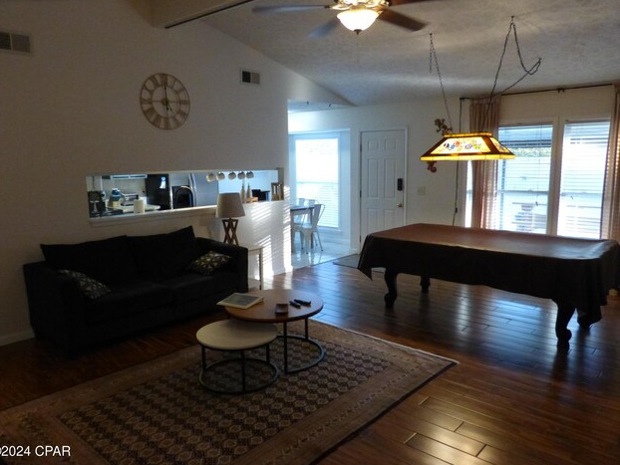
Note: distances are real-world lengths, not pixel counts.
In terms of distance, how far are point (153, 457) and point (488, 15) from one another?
4278 millimetres

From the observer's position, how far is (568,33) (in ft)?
14.0

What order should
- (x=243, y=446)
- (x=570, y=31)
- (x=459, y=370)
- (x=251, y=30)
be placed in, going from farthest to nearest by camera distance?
(x=251, y=30)
(x=570, y=31)
(x=459, y=370)
(x=243, y=446)

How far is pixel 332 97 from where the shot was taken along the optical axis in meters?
7.00

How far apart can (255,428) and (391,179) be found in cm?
529

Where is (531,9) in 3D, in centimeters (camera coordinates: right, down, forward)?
(186, -187, 390)

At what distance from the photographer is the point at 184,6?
173 inches

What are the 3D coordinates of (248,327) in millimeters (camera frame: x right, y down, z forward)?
(-445, 688, 3372)

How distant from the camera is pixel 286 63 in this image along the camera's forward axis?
19.8 feet

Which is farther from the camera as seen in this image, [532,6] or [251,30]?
[251,30]

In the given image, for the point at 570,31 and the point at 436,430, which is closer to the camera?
the point at 436,430

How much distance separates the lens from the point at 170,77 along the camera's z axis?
5.01 m

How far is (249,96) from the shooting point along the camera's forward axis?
5.81 m

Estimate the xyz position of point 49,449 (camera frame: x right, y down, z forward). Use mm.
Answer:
(-1431, 1193, 2544)

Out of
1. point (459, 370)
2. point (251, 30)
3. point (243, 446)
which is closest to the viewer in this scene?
point (243, 446)

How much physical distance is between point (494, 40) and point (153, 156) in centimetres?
367

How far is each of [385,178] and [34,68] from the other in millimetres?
4969

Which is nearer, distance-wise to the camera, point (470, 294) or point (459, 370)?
point (459, 370)

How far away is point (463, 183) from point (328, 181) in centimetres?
283

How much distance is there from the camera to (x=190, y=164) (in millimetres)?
5285

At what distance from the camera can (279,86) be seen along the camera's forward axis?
6.13 m

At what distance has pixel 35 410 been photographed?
292cm

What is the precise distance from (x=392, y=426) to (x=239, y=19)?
4.34 m
